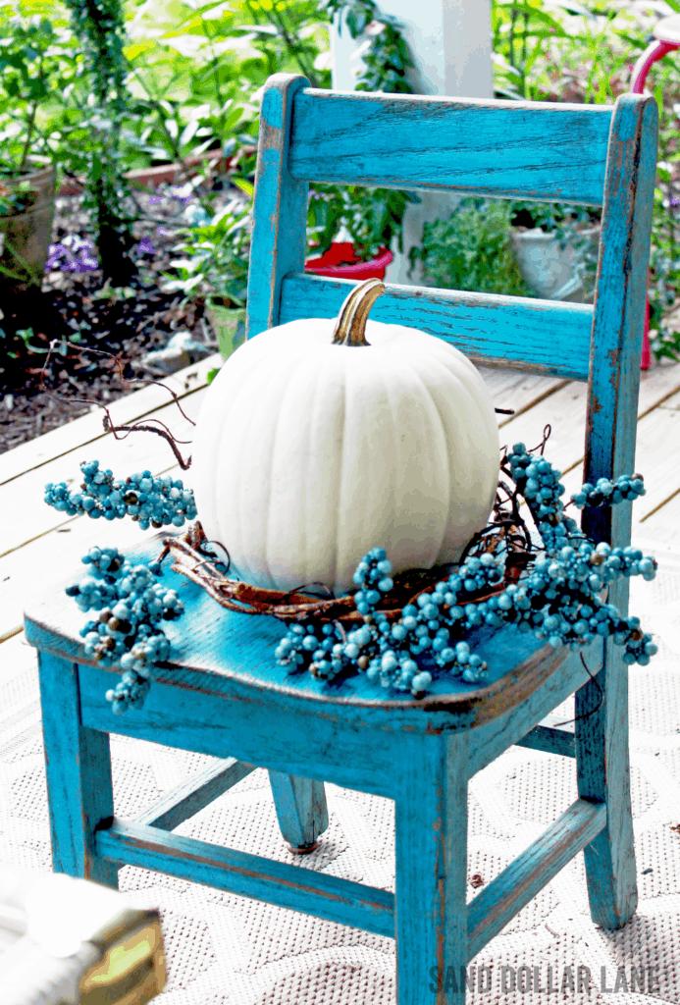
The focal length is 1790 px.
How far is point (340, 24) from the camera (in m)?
2.952
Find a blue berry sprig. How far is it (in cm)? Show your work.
Position in the image: (486, 597)
Opposite edges: (285, 663), (637, 549)
Span in the image = √((637 - 285)² + (663 - 549)²) = 370 px
Actual span ≈ 25.1 cm
Depth = focal length × actual span / span in the image = 1790 × 25.1 / 370 = 121.4 cm
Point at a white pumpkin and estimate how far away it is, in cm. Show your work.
Position in the image: (342, 449)
Opposite edges: (195, 488), (494, 412)
Span in the image = √((494 - 195)² + (488 - 412)²) = 309 px
Actual span ≈ 21.6 cm
Depth = focal length × actual span / span in the image = 1790 × 21.6 / 309 = 125.1 cm
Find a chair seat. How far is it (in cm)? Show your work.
Position in the image: (258, 671)
Opposite edges: (26, 615), (527, 696)
Span in the image = √((527 - 26)² + (696 - 615)²) = 508 px
Actual span ≈ 35.1 cm
Depth = focal length × actual span / span in the image = 1790 × 35.1 / 508 = 123.7 cm
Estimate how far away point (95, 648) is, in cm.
123.9
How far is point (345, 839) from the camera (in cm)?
175.6
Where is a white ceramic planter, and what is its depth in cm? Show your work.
Position in the image: (550, 264)
Opposite edges: (519, 232), (584, 300)
Span in the image = √((584 - 519)² + (300 - 232)²) = 94 px
Actual span ≈ 16.2 cm
Depth = focal length × actual span / span in the image = 1790 × 16.2 / 94 = 308.5 cm
